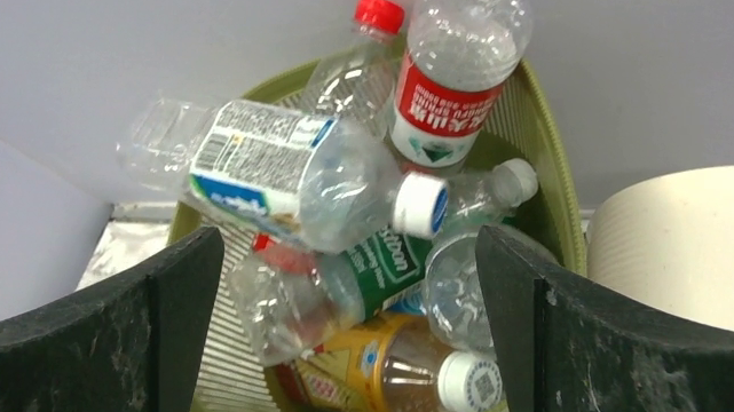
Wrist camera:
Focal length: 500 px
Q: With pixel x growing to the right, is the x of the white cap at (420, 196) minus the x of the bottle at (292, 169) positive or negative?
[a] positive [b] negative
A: [a] positive
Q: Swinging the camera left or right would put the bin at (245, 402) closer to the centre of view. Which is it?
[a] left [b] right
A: [a] left
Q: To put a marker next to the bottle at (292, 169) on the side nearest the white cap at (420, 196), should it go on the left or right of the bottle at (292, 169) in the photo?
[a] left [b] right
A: [b] right
